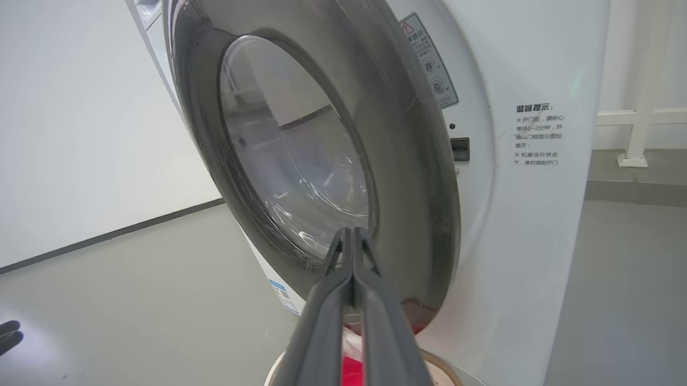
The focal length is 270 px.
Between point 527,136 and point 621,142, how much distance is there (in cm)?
104.5

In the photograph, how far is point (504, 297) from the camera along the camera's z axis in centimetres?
27.7

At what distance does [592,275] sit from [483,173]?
0.633m

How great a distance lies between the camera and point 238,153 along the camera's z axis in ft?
1.557

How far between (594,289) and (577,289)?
0.033 meters

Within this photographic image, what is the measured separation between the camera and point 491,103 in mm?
202

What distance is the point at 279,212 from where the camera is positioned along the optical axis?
47.5cm

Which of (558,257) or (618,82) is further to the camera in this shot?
(618,82)

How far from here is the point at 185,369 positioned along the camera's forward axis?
2.089 feet

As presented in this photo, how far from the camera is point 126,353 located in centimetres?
74.2

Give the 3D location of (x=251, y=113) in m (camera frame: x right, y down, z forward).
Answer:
(-0.153, -0.132, 0.438)

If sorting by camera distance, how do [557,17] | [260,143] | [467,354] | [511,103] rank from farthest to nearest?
[260,143], [467,354], [511,103], [557,17]

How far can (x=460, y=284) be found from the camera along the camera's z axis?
0.306 metres

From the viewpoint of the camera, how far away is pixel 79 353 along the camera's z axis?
76.8 centimetres

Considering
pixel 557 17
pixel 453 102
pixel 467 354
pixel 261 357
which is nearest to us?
pixel 557 17

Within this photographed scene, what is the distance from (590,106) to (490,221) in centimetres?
12.0

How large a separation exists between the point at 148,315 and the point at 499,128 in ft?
3.625

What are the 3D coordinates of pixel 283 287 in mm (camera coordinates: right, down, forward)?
(-149, 239, 659)

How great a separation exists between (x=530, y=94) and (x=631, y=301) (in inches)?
26.13

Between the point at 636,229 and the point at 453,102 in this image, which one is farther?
the point at 636,229

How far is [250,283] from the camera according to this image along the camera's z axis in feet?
2.878

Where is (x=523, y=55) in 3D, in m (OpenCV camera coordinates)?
(0.125, -0.095, 0.177)

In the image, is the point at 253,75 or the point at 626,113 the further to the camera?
the point at 626,113
